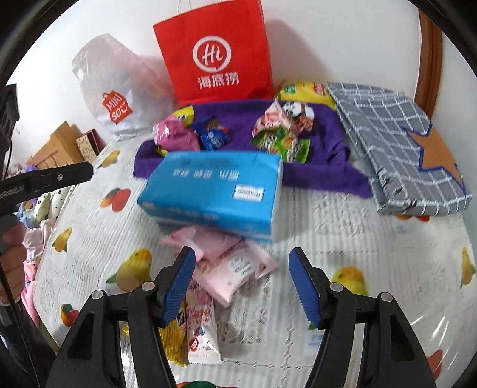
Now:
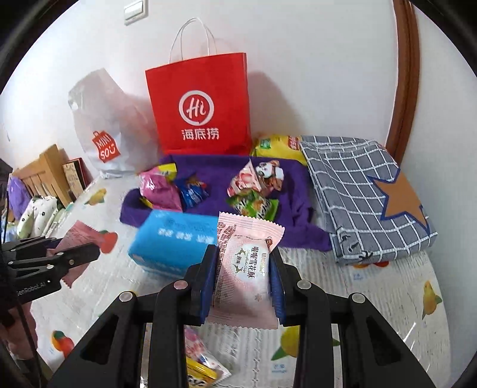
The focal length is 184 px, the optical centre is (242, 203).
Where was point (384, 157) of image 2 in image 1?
[415, 109]
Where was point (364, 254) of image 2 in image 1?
[408, 202]
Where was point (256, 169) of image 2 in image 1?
[284, 107]
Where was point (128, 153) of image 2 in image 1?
[141, 110]
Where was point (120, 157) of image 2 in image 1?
[133, 114]
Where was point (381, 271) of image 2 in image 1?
[423, 227]
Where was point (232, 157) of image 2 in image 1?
[254, 101]
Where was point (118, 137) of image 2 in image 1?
[129, 94]
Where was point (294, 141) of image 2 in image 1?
[320, 88]
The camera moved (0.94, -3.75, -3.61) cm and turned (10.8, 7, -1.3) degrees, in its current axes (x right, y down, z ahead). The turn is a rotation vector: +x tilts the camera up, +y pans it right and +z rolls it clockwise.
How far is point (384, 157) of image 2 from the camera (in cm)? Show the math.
Same point in image 1: (415, 109)
Lens distortion: too large to triangulate
Depth ≈ 34.4 cm
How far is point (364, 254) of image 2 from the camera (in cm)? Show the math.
Same point in image 1: (408, 202)
Lens distortion: too large to triangulate
Depth ≈ 21.1 cm
